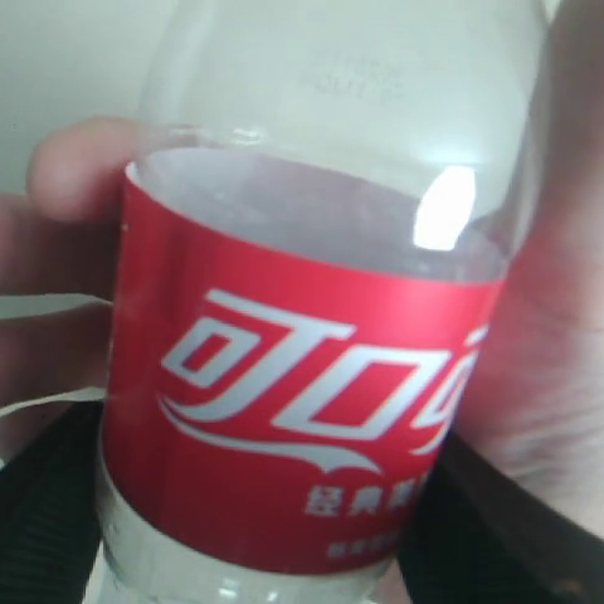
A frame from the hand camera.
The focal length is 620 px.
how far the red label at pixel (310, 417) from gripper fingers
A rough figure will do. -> 43 millimetres
